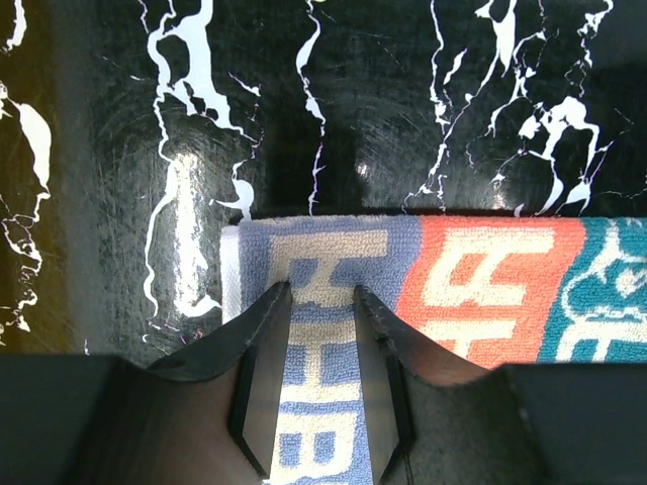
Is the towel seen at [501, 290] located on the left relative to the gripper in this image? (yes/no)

No

